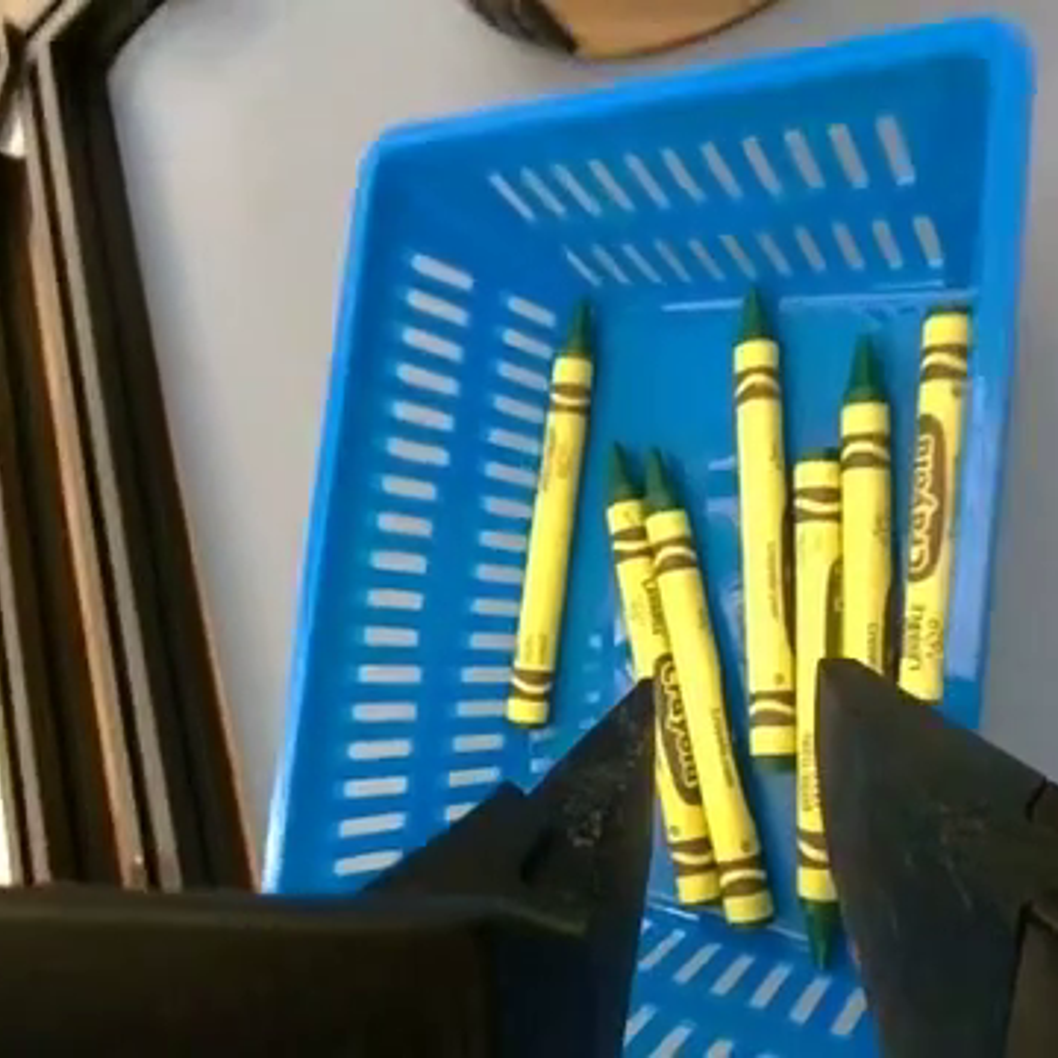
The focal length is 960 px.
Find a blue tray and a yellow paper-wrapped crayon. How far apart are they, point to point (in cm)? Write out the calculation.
Blue tray: pixel (806, 174), depth ≈ 14.9 cm
Yellow paper-wrapped crayon: pixel (677, 774), depth ≈ 17.9 cm
Offset across the image ≈ 10.3 cm
Depth offset = 17.9 - 14.9 = 3.0 cm
Distance = sqrt(offset across the image^2 + depth offset^2) = sqrt(10.3^2 + 3.0^2) = 10.7 cm
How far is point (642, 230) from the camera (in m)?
0.175
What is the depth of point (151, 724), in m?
0.247
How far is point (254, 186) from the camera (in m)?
0.275
